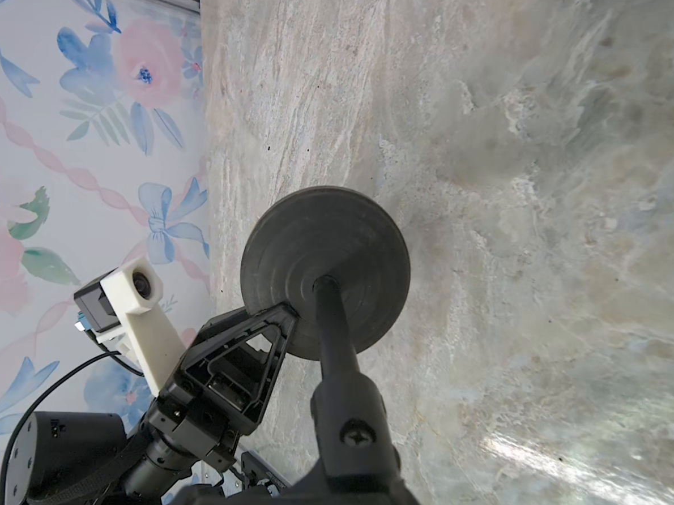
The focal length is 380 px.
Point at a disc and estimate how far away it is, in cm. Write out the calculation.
Location: (324, 232)
Edges: (269, 208), (384, 334)
Apparent span = sqrt((384 - 269)^2 + (334 - 208)^2) = 171 px
Real span: about 10.4 cm
Depth = focal length * real span / apparent span = 380 * 10.4 / 171 = 23.1 cm
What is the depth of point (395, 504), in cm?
7.7
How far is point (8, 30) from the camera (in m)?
0.583
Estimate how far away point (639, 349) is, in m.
0.199
